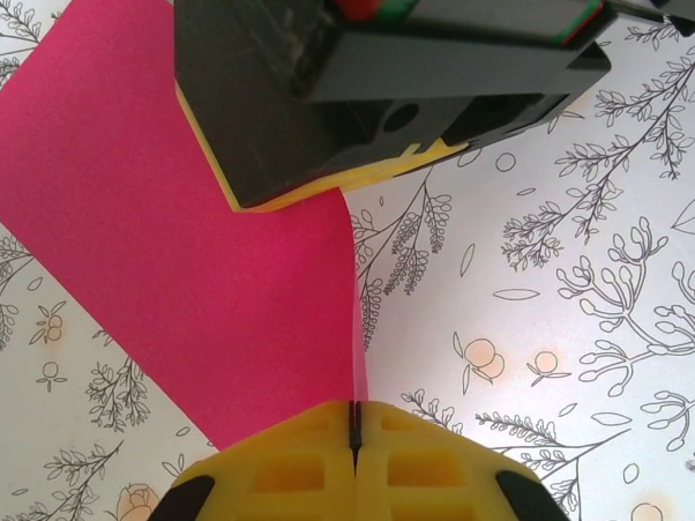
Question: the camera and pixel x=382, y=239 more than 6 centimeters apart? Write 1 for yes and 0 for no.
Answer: 1

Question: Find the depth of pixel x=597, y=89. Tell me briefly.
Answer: From the viewpoint of this photo, pixel x=597, y=89 is 14.1 centimeters away.

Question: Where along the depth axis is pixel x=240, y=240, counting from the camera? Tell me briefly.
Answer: Measured from the camera, pixel x=240, y=240 is 14.6 centimeters away.

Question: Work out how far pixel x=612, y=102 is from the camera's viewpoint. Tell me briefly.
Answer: Seen from the camera, pixel x=612, y=102 lies at a depth of 14.0 centimeters.

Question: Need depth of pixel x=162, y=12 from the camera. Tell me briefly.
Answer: From where the picture was taken, pixel x=162, y=12 is about 15.3 centimeters away.

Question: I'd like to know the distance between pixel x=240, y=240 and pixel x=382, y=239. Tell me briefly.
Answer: Measured in 3D, the distance from pixel x=240, y=240 to pixel x=382, y=239 is 4.6 centimeters.

